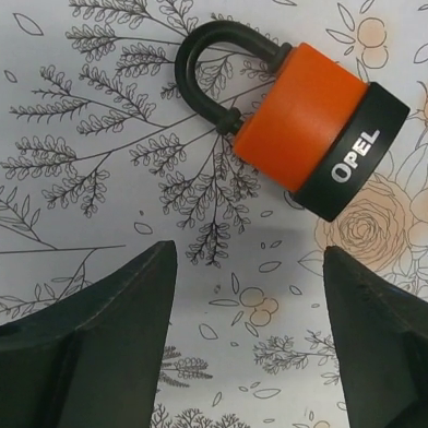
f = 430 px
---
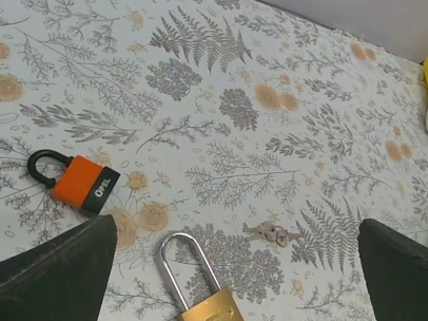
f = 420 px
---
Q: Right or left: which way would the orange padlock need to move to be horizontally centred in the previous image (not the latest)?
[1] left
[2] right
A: [1] left
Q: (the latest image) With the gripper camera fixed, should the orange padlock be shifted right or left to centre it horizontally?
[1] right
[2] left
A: [1] right
